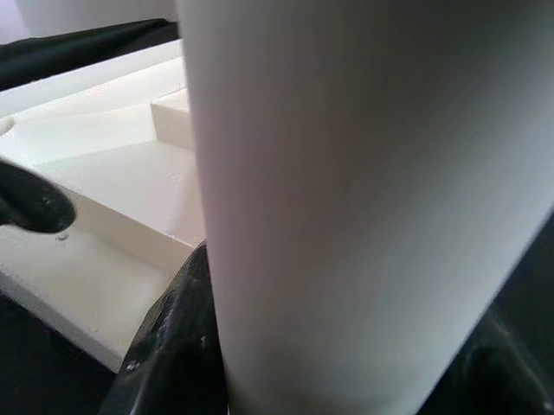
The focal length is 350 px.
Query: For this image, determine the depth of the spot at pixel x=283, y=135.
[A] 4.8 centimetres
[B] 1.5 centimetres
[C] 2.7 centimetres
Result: A
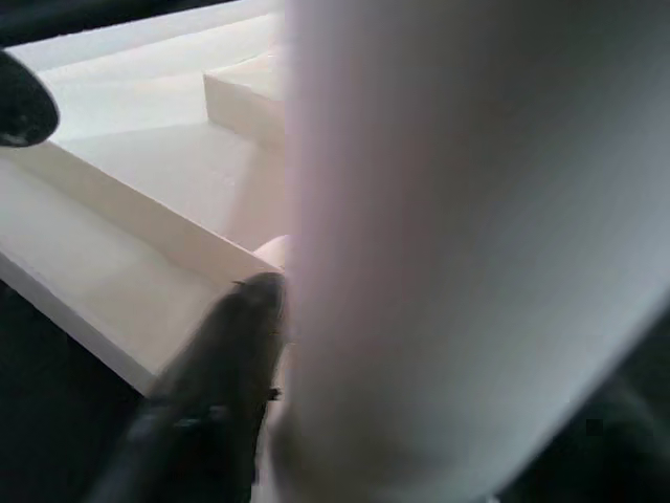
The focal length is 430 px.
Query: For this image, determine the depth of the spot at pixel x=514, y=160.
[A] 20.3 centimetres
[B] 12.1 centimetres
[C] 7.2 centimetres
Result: C
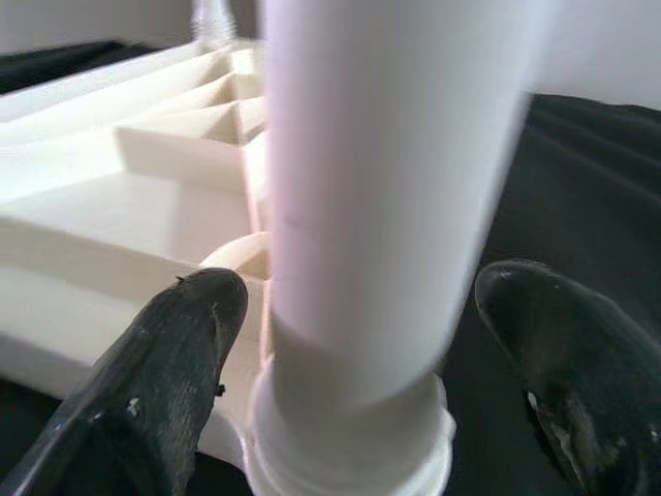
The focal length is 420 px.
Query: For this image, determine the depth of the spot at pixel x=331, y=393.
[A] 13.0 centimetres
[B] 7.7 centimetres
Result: B
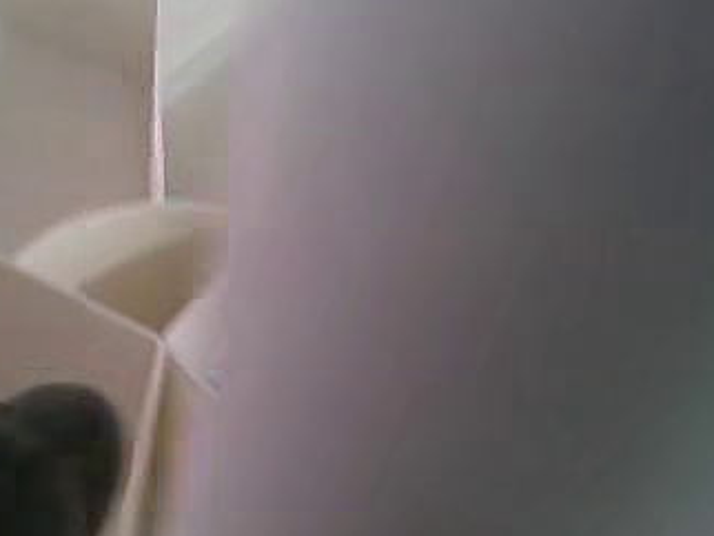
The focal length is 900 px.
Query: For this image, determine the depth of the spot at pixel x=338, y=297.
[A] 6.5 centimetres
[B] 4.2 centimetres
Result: A
